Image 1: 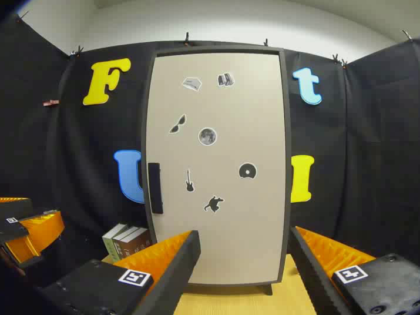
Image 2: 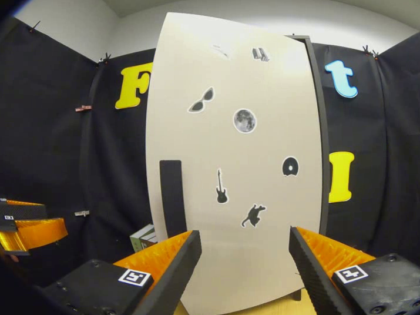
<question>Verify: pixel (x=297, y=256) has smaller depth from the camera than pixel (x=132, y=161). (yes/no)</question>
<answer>yes</answer>
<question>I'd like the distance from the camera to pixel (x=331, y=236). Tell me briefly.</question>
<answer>In this image, the depth of pixel (x=331, y=236) is roughly 85.8 centimeters.</answer>
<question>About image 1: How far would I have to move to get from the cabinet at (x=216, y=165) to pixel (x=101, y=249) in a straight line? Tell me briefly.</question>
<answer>The 3D distance between the cabinet at (x=216, y=165) and pixel (x=101, y=249) comes to 102.4 centimeters.</answer>
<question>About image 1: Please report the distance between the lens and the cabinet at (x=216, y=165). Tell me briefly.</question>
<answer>The cabinet at (x=216, y=165) lies at roughly 45.2 centimeters from the camera.</answer>
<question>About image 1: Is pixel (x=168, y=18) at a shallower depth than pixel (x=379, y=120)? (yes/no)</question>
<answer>no</answer>
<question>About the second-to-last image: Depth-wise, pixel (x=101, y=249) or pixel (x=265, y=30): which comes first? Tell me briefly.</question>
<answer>Weighing pixel (x=101, y=249) against pixel (x=265, y=30) for camera distance, the nearer is pixel (x=101, y=249).</answer>
